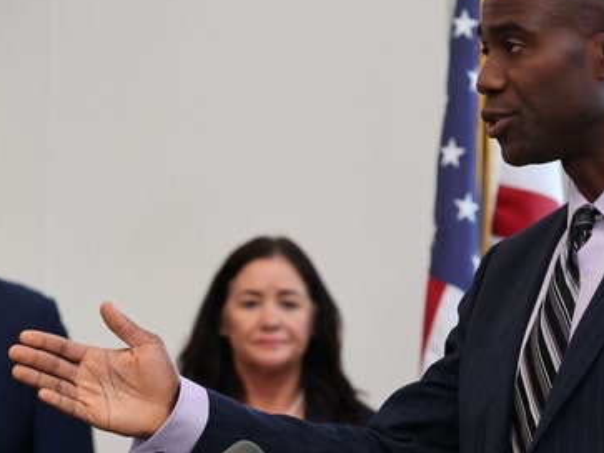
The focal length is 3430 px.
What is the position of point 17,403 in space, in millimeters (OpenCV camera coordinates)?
(-678, 422, 8172)

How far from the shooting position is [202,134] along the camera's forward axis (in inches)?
461

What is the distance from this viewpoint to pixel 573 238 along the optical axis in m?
4.86

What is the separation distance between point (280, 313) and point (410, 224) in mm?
2075

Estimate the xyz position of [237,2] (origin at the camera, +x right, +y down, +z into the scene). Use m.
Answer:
(-0.22, -0.76, 11.69)

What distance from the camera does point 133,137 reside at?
38.9 ft

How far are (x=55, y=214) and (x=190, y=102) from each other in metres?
0.66

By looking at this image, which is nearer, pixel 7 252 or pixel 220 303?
pixel 220 303

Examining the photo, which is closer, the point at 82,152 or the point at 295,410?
the point at 295,410

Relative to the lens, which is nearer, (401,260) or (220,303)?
(220,303)

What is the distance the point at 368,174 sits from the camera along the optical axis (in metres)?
11.3

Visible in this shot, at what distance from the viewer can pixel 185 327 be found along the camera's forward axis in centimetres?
1174

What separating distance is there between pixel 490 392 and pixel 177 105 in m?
7.02

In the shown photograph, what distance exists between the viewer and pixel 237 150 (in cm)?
1165

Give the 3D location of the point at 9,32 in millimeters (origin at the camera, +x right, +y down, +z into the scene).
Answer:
(-1034, -684, 12106)

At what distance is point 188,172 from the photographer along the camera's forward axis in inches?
463

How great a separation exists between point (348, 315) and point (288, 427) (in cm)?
631

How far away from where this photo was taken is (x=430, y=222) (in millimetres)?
11190

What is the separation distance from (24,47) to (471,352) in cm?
714

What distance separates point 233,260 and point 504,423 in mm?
4868

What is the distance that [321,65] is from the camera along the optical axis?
11.5 m
